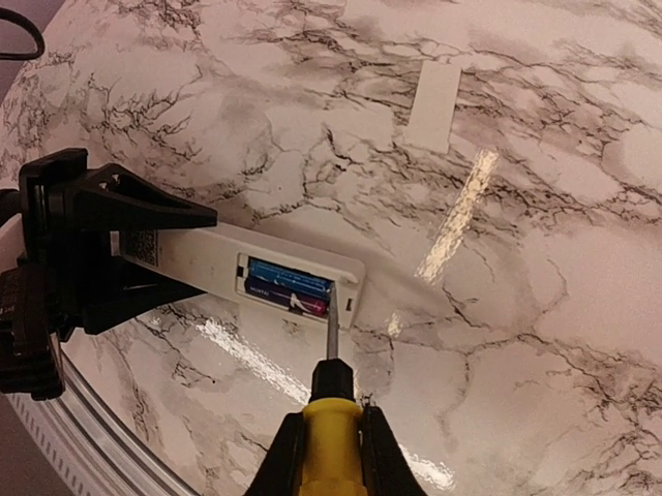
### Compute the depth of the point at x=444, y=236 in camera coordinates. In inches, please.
The camera is 7.1 inches from the point at x=444, y=236.

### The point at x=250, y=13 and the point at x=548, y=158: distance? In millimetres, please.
238 millimetres

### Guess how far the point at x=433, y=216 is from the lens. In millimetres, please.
Around 183 millimetres.

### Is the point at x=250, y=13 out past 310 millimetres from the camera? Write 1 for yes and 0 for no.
0

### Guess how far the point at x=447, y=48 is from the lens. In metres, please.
It's 0.194 metres away.

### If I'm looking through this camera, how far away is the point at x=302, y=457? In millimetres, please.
About 76 millimetres from the camera.

